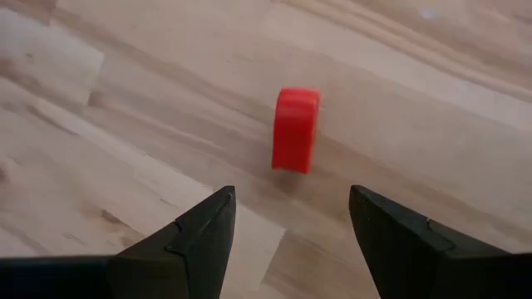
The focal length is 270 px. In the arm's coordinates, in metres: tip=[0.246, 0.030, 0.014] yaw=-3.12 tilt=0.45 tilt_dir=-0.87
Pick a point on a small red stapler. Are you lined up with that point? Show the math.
Small red stapler: at (295, 129)
Where the gripper would land: (309, 184)
Offset right in the image ≈ -0.002 m
Offset up in the image ≈ 0.027 m
Image right, in the arm's axes = (cos(yaw), sin(yaw)) = (cos(-3.12), sin(-3.12)) = (-1.000, -0.022)
Image up, in the arm's axes = (-sin(yaw), cos(yaw)) = (0.022, -1.000)
Move = offset right × image right + offset up × image up = -0.002 × (-1.000, -0.022) + 0.027 × (0.022, -1.000) = (0.003, -0.027) m
Target = tip + move = (0.246, 0.030) + (0.003, -0.027) = (0.249, 0.003) m
Length of the move = √(0.003² + (-0.027)²) = 0.027 m
Lined up (within 0.02 m)? 0.027 ≥ 0.02, so no
